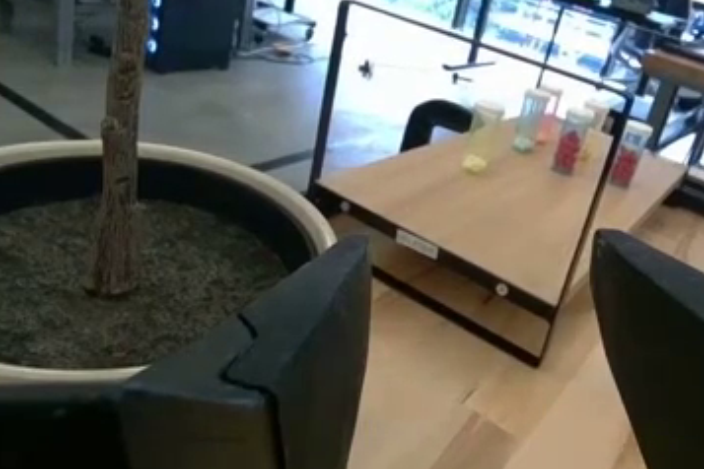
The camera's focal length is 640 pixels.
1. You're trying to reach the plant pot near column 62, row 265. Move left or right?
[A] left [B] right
A
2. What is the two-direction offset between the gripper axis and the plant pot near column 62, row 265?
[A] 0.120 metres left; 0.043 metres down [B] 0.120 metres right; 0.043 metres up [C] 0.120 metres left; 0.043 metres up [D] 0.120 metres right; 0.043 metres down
A
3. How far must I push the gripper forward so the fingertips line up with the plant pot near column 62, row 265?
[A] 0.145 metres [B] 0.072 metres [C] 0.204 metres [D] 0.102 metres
B
